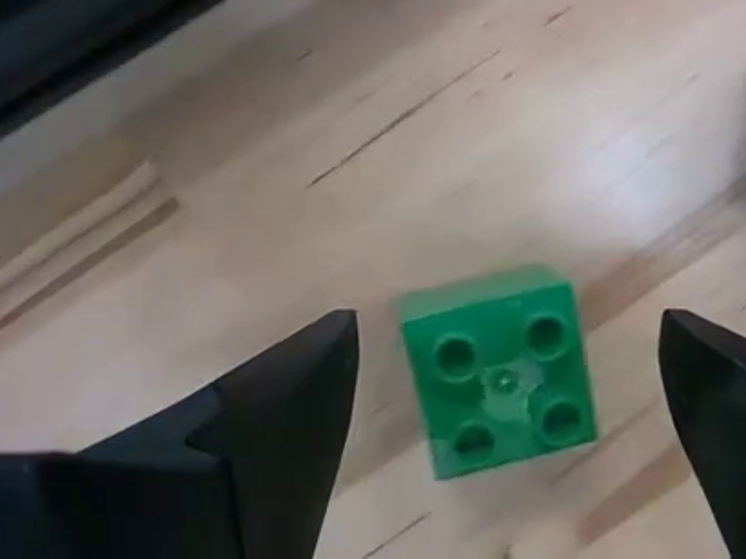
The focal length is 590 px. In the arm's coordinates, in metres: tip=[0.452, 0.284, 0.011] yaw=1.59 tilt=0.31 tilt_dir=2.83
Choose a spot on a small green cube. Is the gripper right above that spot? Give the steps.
Small green cube: at (496, 367)
Spot straight below the gripper: (515, 340)
Gap right in the picture: about -0.004 m
Gap up in the picture: about -0.003 m
Picture right, in the arm's axes = (cos(yaw), sin(yaw)) = (cos(1.59), sin(1.59)) = (-0.019, 1.000)
Picture up, in the arm's axes = (-sin(yaw), cos(yaw)) = (-1.000, -0.019)
Move = gap right * picture right + gap up * picture up = -0.004 * (-0.019, 1.000) + (-0.003) * (-1.000, -0.019) = (0.003, -0.004) m
New position = tip + move = (0.452, 0.284) + (0.003, -0.004) = (0.455, 0.280) m
Distance to move = sqrt(0.003^2 + (-0.004)^2) = 0.005 m
Lined up (within 0.02 m)? 0.005 < 0.02, so yes
